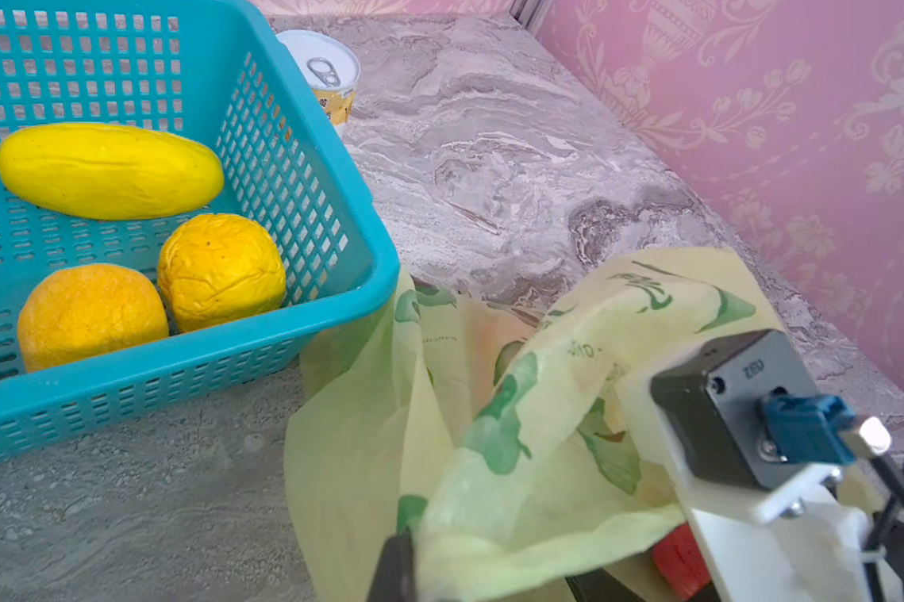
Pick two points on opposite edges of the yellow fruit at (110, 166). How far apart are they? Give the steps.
Actual span ≈ 5.5 cm
Endpoints: (110, 124), (110, 220)
Span in pixels = 220 − 124 = 96 px
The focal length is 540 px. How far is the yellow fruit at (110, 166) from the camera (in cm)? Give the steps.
Depth = focal length × actual span ÷ span in pixels = 540 × 5.5 ÷ 96 = 30.9 cm
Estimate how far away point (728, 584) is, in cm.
15.4
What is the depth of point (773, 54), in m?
0.601
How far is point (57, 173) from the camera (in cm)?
30.7
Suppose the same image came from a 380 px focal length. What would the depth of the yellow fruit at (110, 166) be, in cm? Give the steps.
Depth = focal length × actual span ÷ span in pixels = 380 × 5.5 ÷ 96 = 21.8 cm
